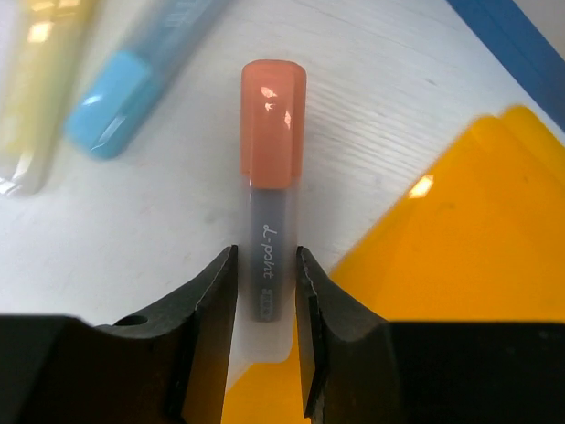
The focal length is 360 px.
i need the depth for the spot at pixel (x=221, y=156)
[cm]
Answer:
About 16.2 centimeters.
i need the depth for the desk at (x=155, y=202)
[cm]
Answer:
About 16.6 centimeters.
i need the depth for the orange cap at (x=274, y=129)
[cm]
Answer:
About 12.3 centimeters.
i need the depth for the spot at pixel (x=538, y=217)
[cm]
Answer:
About 16.3 centimeters.
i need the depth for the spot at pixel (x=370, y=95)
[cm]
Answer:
About 15.6 centimeters.
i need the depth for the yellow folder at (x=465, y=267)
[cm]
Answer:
About 16.8 centimeters.
